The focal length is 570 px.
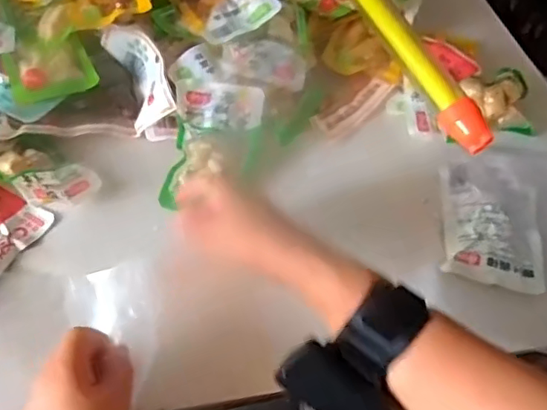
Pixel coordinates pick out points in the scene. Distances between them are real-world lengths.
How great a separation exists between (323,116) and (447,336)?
11.50 inches

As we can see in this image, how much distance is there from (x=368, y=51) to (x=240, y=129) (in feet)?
0.558

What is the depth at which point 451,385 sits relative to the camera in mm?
331

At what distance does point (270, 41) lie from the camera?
55.9 centimetres

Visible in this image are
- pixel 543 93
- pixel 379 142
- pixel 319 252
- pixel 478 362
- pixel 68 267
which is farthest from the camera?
pixel 543 93

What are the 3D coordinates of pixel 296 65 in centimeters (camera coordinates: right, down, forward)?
(2.1, -13.5, 56.6)

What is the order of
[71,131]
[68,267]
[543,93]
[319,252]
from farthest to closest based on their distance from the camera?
[543,93] > [71,131] > [68,267] > [319,252]

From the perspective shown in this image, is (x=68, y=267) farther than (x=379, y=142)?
No

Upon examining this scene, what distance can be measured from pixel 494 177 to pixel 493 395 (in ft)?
0.882

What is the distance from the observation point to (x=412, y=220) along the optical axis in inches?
20.58

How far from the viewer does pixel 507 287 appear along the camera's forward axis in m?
0.484

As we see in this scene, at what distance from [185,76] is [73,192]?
157mm

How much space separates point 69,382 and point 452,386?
222 millimetres

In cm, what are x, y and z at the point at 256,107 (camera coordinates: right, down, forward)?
(-1.8, -9.1, 53.5)

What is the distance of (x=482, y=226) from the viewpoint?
51.0 cm

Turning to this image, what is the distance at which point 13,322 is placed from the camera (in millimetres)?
424

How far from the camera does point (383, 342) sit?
1.117ft

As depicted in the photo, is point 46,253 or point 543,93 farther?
point 543,93

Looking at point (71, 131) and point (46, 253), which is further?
point (71, 131)

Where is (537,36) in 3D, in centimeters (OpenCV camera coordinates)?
(45.2, -29.2, 108.0)

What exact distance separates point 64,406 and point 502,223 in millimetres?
380

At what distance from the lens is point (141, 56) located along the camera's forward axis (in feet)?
1.847

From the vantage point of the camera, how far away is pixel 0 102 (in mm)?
508
